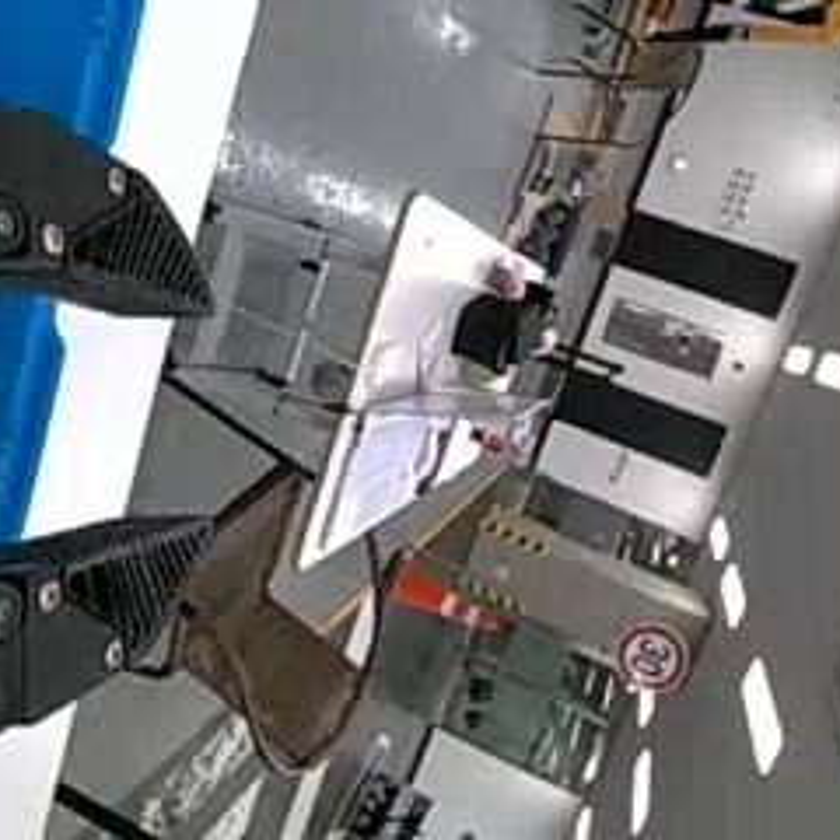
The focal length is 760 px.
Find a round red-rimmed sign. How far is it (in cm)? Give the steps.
Position in the image: (652, 656)
Edge pixels: (617, 658), (687, 658)
Size in pixels = 687 − 617 = 70 px
Actual size ≈ 45.0 cm
Distance = focal length × actual size / size in pixels = 760 × 45.0 / 70 = 488.6 cm
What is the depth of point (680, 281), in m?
8.567
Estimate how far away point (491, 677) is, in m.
9.385
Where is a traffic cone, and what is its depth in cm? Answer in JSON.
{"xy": [421, 589], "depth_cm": 492.4}
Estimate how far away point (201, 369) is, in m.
1.099
